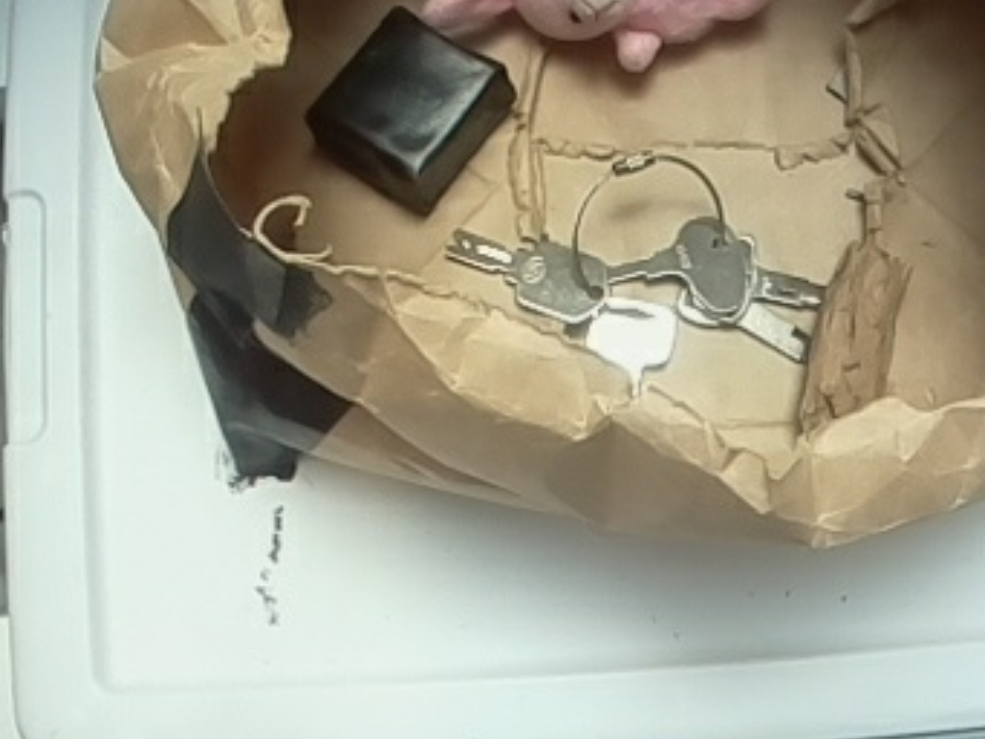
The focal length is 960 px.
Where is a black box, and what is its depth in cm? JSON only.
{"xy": [411, 102], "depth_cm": 27.6}
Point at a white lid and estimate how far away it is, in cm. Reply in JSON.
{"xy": [628, 619], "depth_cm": 28.4}
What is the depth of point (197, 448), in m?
0.292
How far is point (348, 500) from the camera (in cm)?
28.9
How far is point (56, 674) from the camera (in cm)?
28.6
